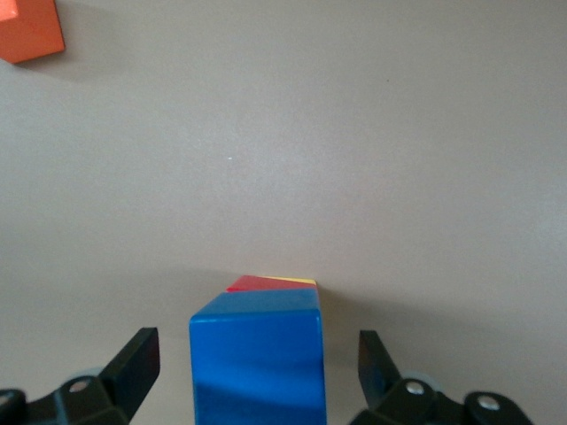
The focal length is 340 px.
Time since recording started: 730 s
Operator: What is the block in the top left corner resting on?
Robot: A plain light grey surface.
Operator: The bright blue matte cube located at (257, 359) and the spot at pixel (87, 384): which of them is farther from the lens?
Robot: the bright blue matte cube located at (257, 359)
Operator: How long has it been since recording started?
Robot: 730 s
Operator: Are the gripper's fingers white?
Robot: No, they are black.
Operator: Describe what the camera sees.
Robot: A blue block sits between two black gripper fingers at the bottom of the view, with a bit of red and yellow showing just behind it. An orange-red block is partly visible in the top left corner. The rest is a plain light grey surface.
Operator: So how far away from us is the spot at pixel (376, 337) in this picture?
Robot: about 13.8 centimeters
